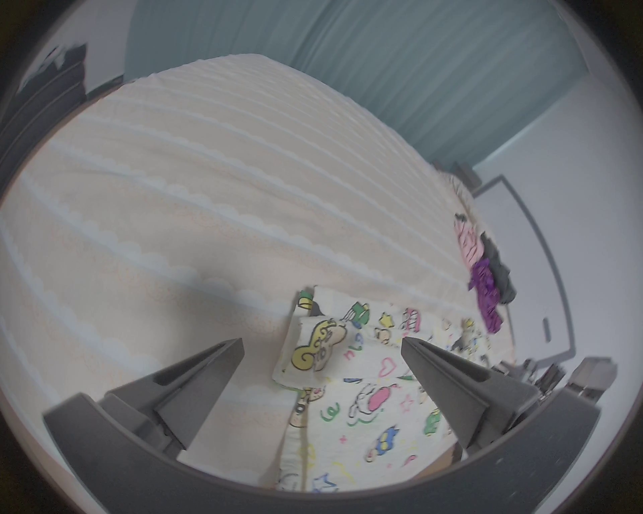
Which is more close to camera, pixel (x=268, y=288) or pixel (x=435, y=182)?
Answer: pixel (x=268, y=288)
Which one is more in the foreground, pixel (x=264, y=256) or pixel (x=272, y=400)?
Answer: pixel (x=272, y=400)
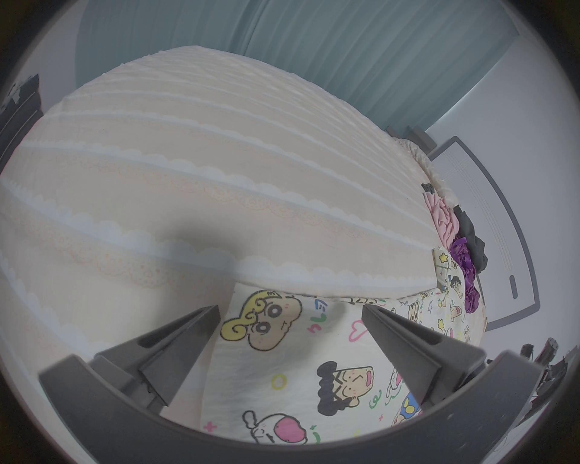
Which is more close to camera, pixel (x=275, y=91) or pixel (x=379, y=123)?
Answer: pixel (x=275, y=91)
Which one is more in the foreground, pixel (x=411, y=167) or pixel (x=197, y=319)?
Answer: pixel (x=197, y=319)
